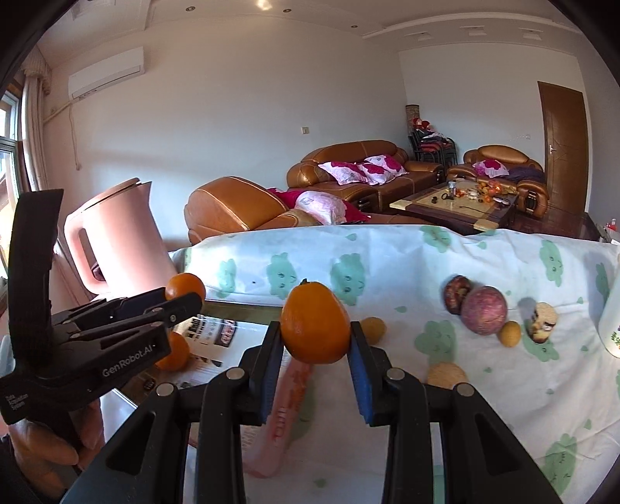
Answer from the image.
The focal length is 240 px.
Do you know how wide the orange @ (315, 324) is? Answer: 3.2 cm
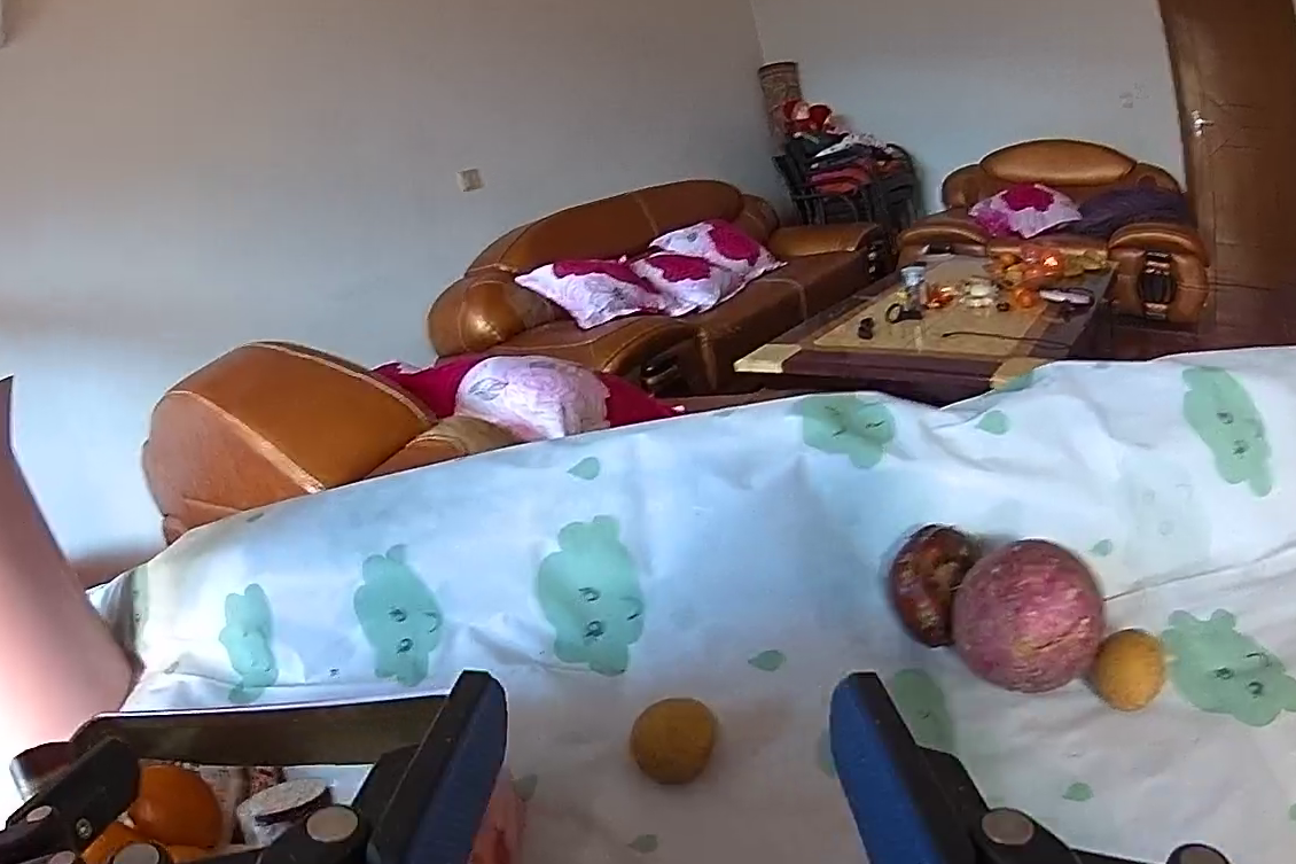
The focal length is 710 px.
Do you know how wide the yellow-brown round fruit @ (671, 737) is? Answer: 2.6 cm
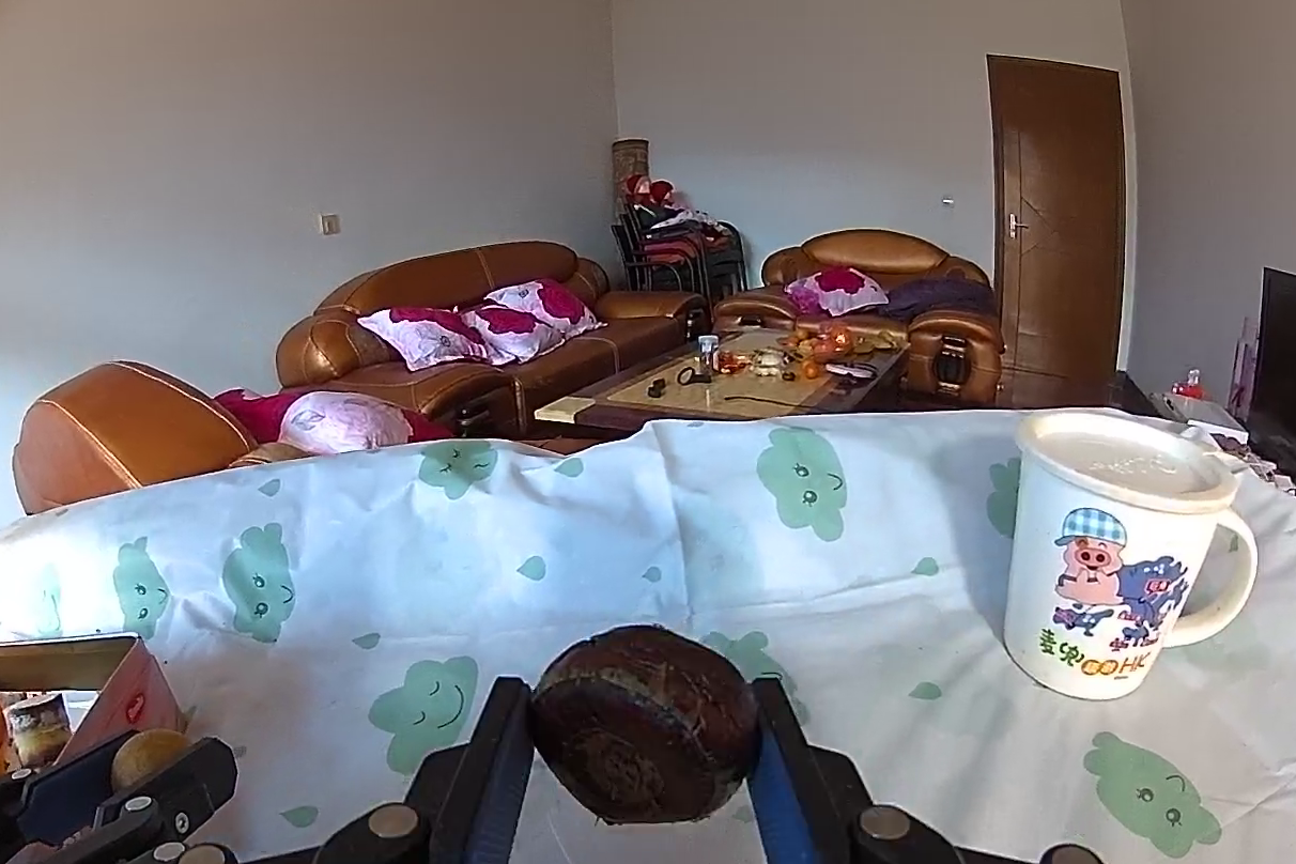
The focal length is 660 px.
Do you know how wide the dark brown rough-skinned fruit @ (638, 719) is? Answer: 3.7 cm
